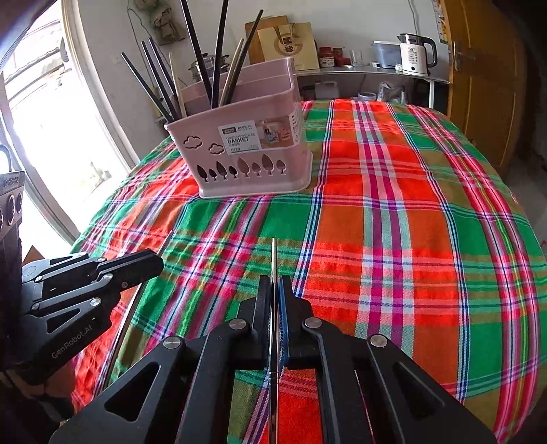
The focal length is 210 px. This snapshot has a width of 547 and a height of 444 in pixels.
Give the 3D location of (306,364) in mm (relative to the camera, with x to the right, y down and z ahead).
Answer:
(13, 51, 66)

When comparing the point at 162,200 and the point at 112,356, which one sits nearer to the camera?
the point at 112,356

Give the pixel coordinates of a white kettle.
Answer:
[415,53]

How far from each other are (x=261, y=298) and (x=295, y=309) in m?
0.018

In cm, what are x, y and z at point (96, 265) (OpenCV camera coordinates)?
(-13.5, 2.8, 11.9)

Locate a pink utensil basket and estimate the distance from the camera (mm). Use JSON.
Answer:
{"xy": [253, 161], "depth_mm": 215}

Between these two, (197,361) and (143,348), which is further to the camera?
(143,348)

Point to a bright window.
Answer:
(51, 137)

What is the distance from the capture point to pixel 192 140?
20.6 centimetres

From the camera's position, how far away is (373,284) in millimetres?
139

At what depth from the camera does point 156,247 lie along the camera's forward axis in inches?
8.87

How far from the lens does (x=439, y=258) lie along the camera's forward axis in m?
0.132

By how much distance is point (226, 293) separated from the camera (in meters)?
0.165

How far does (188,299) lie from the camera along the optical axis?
0.550 feet

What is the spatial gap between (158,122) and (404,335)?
5.440 ft

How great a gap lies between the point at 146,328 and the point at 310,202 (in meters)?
0.205

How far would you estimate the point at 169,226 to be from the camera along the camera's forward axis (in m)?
0.243

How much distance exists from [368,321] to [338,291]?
0.032 meters

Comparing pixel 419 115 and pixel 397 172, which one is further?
pixel 419 115

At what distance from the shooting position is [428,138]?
25.6 cm
